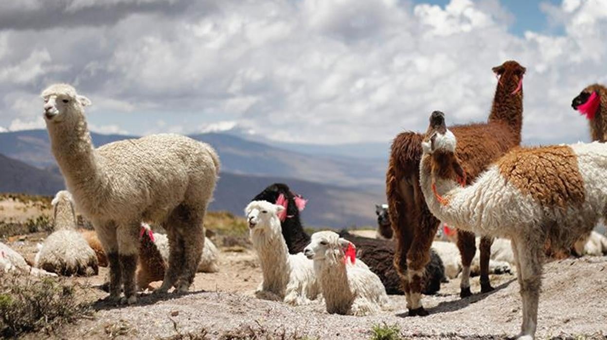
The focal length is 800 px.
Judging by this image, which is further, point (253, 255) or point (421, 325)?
point (253, 255)

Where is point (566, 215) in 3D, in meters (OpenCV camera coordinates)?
(2.38, 0.41, 7.27)

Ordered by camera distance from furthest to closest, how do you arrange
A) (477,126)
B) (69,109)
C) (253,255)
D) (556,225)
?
1. (253,255)
2. (477,126)
3. (69,109)
4. (556,225)

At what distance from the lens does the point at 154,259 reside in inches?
476

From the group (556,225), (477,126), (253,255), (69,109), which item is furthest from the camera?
(253,255)

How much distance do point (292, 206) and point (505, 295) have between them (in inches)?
169

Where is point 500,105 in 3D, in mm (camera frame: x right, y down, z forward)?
(3008, -975, 12258)

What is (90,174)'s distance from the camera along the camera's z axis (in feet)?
28.4

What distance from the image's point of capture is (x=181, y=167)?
9578mm

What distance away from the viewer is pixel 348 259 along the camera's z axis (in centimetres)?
1141

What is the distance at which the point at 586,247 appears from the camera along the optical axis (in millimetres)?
16516

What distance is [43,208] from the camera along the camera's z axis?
24.2 m

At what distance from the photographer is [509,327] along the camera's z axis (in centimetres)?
860

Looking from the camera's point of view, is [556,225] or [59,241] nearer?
[556,225]

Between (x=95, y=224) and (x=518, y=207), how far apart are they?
4.61 meters

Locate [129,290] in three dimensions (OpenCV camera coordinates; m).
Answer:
(-1.93, 1.33, 8.91)

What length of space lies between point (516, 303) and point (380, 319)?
6.61 ft

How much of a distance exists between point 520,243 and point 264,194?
21.0ft

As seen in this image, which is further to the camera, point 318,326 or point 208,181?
point 208,181

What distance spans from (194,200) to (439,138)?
11.3 ft

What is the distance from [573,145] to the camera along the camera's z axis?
7.74 m

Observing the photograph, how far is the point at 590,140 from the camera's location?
38.8ft

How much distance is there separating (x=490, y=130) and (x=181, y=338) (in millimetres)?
5832
